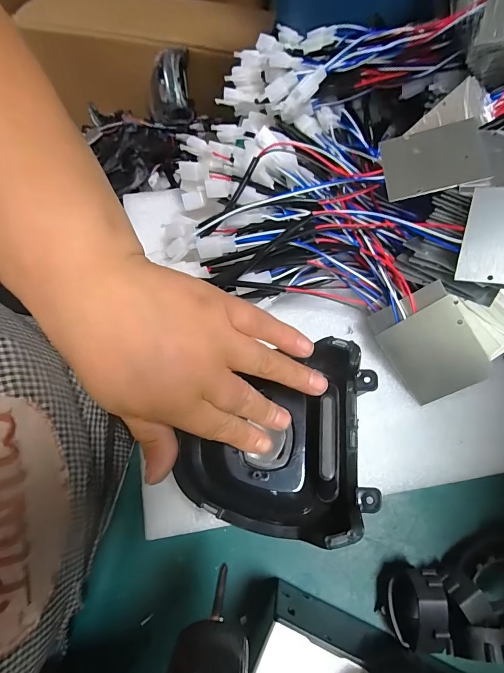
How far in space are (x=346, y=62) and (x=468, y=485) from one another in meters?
0.370

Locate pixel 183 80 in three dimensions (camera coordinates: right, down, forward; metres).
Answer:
(-0.145, -0.560, 0.910)

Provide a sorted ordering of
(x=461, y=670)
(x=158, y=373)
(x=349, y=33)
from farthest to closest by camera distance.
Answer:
1. (x=349, y=33)
2. (x=461, y=670)
3. (x=158, y=373)

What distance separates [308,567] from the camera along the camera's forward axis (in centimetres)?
24.7

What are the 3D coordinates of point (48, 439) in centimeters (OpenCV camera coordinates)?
(-12.1, 6.4, 22.5)

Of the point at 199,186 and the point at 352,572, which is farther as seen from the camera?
the point at 199,186

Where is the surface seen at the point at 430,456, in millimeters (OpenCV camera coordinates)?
(141, 95, 262)

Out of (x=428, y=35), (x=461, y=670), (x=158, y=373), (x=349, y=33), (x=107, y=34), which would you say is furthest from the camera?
(x=107, y=34)

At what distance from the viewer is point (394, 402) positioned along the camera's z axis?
28.0 centimetres

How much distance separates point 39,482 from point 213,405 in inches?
4.28

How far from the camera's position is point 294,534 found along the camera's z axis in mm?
216

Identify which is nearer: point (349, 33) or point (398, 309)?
point (398, 309)

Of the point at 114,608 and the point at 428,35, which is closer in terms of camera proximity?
the point at 114,608

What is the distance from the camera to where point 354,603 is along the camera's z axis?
236 mm

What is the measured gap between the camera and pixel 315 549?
0.253 meters

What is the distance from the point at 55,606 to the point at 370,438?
232mm

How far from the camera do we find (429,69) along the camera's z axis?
1.016 ft

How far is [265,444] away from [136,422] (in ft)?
0.271

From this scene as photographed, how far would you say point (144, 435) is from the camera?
21.5cm

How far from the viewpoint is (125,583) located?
257mm

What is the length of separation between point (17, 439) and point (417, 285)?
273 mm

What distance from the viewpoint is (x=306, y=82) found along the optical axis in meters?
0.338

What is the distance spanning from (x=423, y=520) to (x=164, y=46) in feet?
3.471
